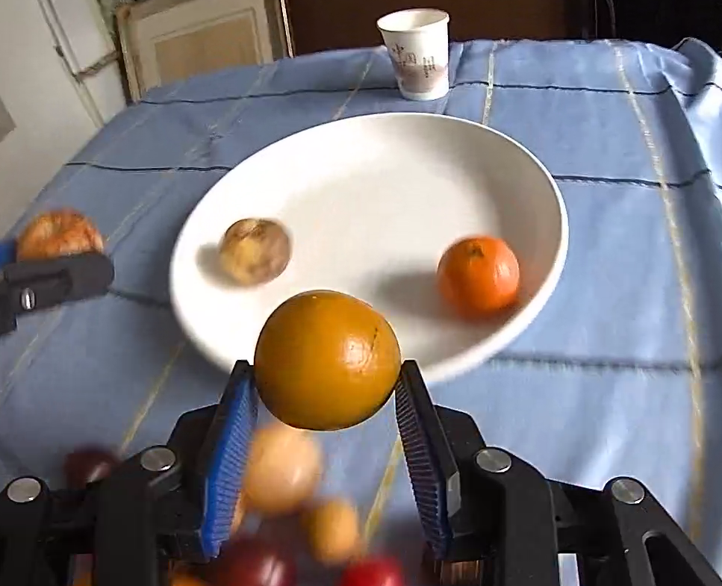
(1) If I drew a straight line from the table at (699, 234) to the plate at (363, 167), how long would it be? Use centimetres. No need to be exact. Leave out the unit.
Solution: 27
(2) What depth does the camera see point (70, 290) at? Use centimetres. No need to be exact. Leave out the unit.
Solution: 14
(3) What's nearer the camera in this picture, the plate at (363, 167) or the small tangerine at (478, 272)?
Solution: small tangerine
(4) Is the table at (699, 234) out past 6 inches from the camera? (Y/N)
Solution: Y.
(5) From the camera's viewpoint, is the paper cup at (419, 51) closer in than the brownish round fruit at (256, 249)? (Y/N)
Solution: N.
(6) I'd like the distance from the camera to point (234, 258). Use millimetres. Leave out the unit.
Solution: 281
